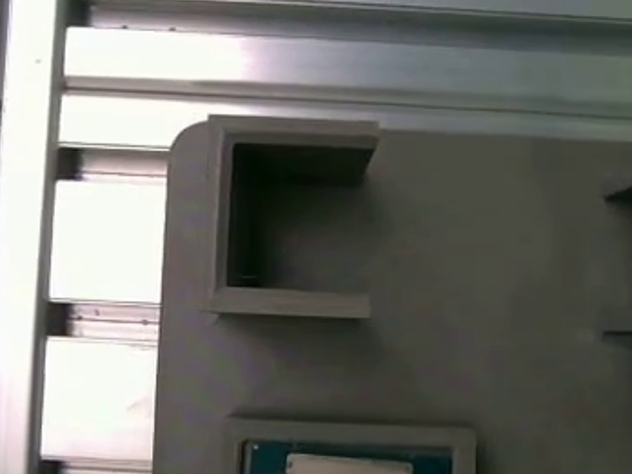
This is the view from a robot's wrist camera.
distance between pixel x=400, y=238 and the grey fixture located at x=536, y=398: 2 inches
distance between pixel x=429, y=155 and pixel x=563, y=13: 2 inches
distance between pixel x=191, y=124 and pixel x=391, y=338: 3 inches
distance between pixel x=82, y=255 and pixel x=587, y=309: 5 inches
